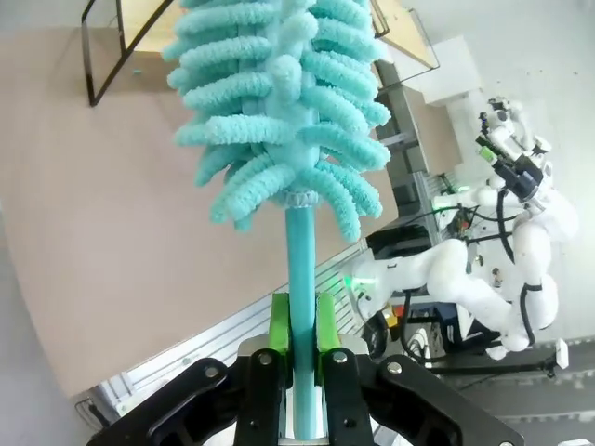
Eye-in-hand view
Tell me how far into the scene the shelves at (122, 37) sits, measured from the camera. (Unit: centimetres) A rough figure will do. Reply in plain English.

Seen from the camera, the shelves at (122, 37) lies at a depth of 36 centimetres.

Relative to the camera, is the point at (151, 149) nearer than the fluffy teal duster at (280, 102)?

nope

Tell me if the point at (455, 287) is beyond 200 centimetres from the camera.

nope

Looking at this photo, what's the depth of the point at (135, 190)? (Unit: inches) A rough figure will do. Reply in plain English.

The range from the camera to the point at (135, 190) is 20 inches.

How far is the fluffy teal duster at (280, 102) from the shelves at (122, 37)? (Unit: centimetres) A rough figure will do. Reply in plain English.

Between the fluffy teal duster at (280, 102) and the shelves at (122, 37), the distance is 42 centimetres.

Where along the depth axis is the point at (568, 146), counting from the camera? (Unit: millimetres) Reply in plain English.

Along the camera's viewing axis, the point at (568, 146) is 2480 millimetres out.

